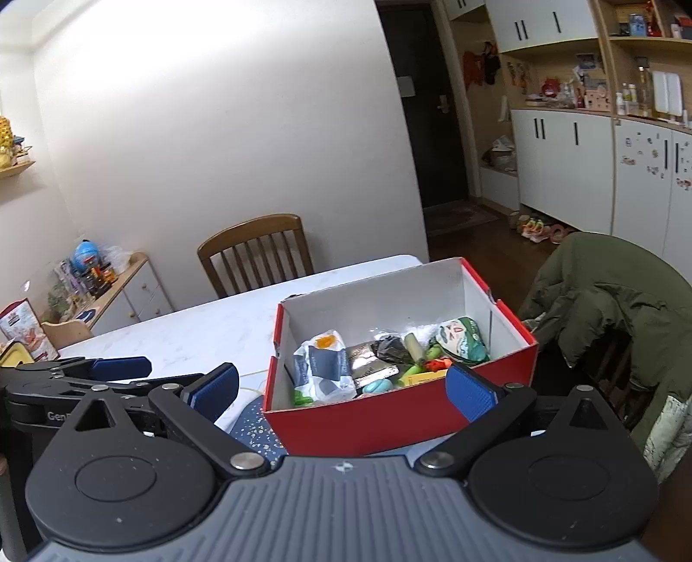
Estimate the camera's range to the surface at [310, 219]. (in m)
1.37 metres.
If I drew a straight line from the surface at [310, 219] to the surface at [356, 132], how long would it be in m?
My estimate is 0.42 metres.
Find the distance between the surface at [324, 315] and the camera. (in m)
Looks like 0.47 metres.
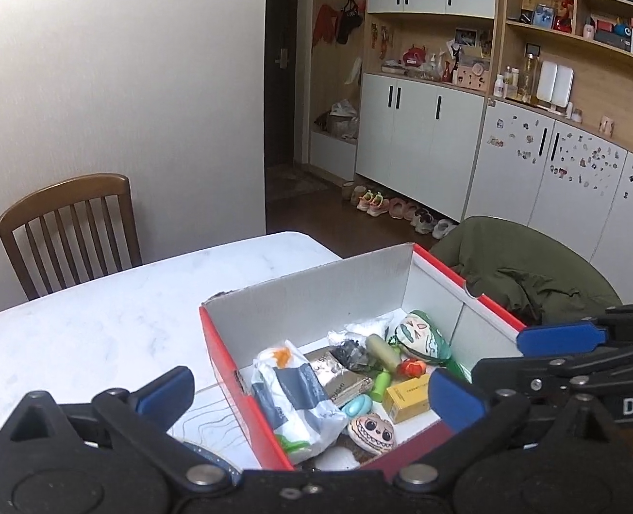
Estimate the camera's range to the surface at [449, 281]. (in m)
0.41 metres.
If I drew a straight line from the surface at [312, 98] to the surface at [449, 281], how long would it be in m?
My estimate is 2.84 metres.
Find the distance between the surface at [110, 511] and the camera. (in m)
Looks like 0.04 metres.
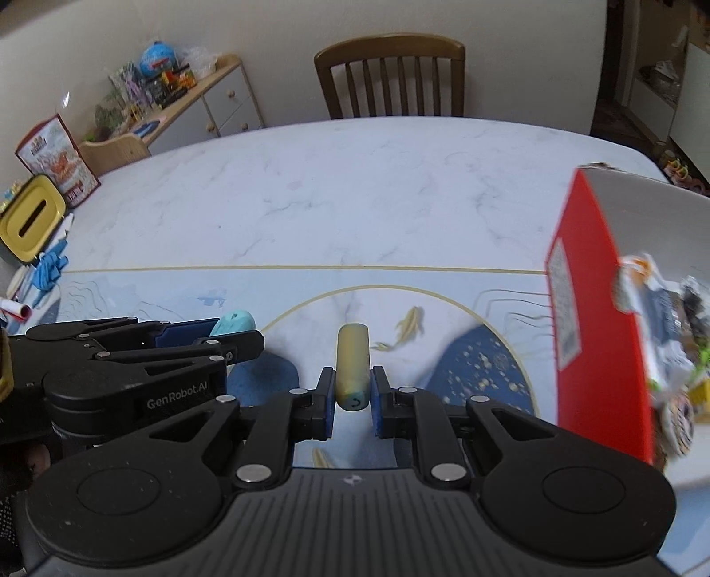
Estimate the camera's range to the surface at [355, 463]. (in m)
0.20 metres.
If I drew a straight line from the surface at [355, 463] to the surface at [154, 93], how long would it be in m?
My estimate is 1.13 metres.
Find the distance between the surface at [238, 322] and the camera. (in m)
Looks like 0.21 metres.
